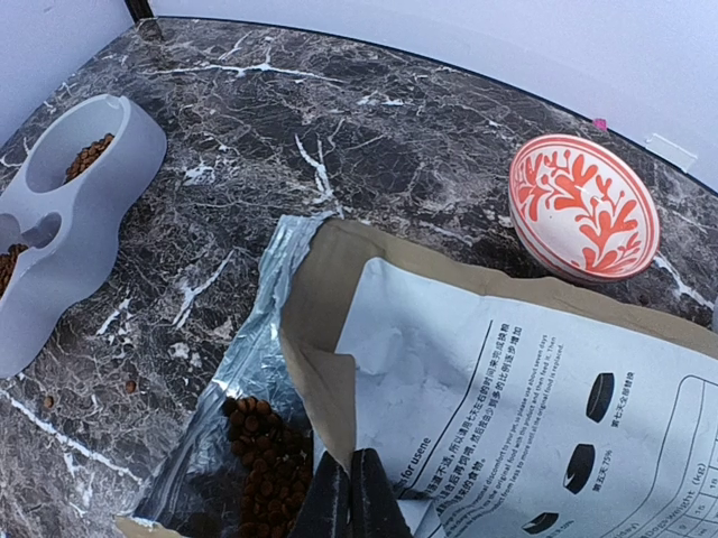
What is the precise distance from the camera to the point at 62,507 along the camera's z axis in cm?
19.2

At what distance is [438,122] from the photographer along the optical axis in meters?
0.33

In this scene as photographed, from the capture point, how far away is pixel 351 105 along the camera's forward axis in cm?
34.1

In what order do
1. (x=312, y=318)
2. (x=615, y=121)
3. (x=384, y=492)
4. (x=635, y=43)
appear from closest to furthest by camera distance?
1. (x=384, y=492)
2. (x=312, y=318)
3. (x=635, y=43)
4. (x=615, y=121)

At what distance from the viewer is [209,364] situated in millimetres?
240

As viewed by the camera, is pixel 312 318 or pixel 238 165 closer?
pixel 312 318

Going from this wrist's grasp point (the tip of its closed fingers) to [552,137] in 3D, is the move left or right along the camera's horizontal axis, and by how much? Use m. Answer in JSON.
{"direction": "right", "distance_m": 0.144}

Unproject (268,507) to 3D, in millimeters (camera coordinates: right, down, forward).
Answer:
(-44, 130, 181)

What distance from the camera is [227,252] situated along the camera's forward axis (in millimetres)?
278

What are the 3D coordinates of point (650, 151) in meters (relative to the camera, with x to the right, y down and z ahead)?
(0.344, -0.135, 0.331)

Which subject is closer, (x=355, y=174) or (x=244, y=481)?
(x=244, y=481)

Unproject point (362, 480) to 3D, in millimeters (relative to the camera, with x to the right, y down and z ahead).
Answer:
(3, 46, 76)

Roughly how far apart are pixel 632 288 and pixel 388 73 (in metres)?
0.31

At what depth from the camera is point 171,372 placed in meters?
0.24

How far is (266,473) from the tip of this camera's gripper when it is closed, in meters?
0.13

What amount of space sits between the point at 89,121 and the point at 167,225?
7.20 inches

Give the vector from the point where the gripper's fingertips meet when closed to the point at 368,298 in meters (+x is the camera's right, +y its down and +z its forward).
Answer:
(0.008, -0.041, 0.058)

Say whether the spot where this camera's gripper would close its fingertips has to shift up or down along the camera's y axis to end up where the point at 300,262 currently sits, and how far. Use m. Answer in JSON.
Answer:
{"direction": "up", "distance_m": 0.055}

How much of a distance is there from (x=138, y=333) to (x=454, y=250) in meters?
0.24

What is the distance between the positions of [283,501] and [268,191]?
0.741 ft

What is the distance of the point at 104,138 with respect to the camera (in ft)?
1.12

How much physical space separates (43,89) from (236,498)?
0.63m

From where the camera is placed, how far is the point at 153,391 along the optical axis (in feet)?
0.76

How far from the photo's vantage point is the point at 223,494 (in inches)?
7.79

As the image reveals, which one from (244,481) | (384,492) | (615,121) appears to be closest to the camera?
(384,492)

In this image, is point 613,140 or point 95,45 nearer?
point 613,140

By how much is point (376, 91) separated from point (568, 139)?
7.54 inches
